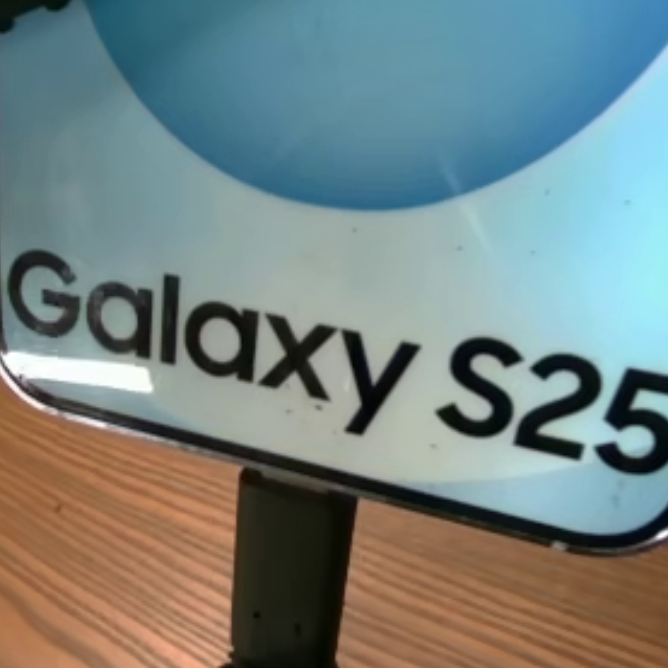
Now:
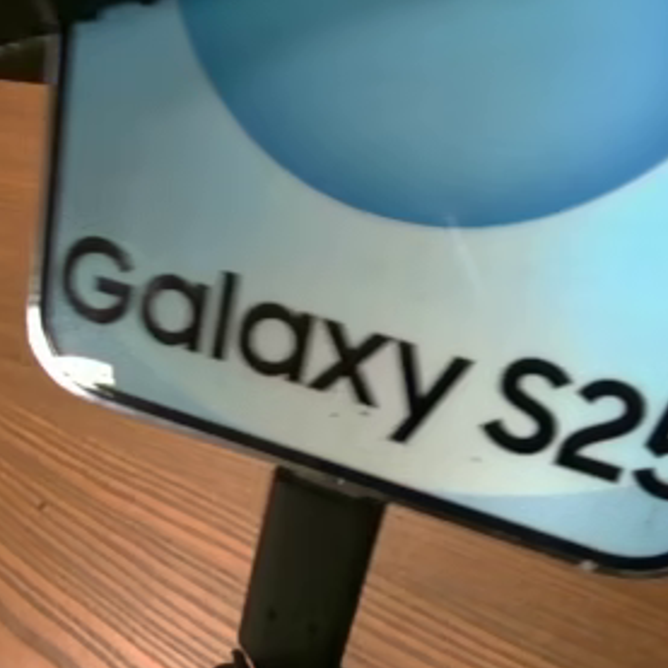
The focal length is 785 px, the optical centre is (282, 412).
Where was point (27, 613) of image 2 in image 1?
[55, 615]
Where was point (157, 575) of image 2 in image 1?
[177, 565]
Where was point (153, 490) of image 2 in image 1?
[164, 482]
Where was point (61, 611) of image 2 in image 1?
[87, 610]
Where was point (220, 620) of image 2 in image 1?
hidden
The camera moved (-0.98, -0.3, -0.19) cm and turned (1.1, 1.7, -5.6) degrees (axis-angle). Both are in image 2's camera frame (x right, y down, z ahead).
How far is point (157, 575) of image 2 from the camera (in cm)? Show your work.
In image 1: (177, 565)
Lens distortion: small
Without the rotation = (177, 565) rotated by (-1.1, -1.7, 5.6) degrees = (137, 569)
Disparity in x = 137 − 157 = -20 px
Pixels from centre = 137 − 282 = -145 px
Depth = (focal length × move right − pixels from centre × move ahead) ÷ disparity = (785 × (-0.98) − (-145) × (-0.19)) ÷ (-20) = (-769.3 − 27.55) ÷ (-20) = -796.85 ÷ (-20) = 39.8 cm
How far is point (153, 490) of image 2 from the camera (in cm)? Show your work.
In image 1: (164, 482)
Lens distortion: small
Without the rotation = (164, 482) rotated by (-1.1, -1.7, 5.6) degrees = (133, 485)
Disparity in x = 133 − 153 = -20 px
Pixels from centre = 133 − 282 = -149 px
Depth = (focal length × move right − pixels from centre × move ahead) ÷ disparity = (785 × (-0.98) − (-149) × (-0.19)) ÷ (-20) = (-769.3 − 28.31) ÷ (-20) = -797.61 ÷ (-20) = 39.9 cm
